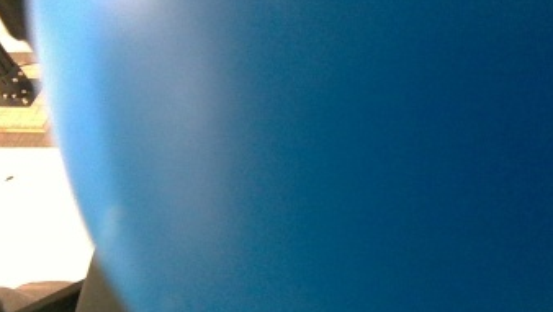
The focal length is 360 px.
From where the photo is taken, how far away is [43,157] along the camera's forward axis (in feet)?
4.119

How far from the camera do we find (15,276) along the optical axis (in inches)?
37.47

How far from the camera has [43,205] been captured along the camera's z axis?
43.99 inches

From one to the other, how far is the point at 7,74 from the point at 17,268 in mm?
937

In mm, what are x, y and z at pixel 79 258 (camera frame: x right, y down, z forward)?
(-554, 290, 988)

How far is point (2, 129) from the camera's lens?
135.0cm

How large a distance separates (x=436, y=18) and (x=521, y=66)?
0.011m

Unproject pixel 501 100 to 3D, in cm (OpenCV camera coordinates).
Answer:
(2.7, -0.7, 4.3)

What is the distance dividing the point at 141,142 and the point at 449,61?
40mm

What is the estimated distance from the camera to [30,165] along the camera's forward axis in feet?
4.028

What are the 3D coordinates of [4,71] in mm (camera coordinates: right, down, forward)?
(-1148, -359, 1483)

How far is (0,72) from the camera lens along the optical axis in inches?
58.10

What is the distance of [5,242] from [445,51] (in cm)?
130.2

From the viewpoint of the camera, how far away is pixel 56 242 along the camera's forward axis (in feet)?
3.356

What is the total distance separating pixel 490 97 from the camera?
0.043 meters

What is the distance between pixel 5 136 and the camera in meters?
1.324
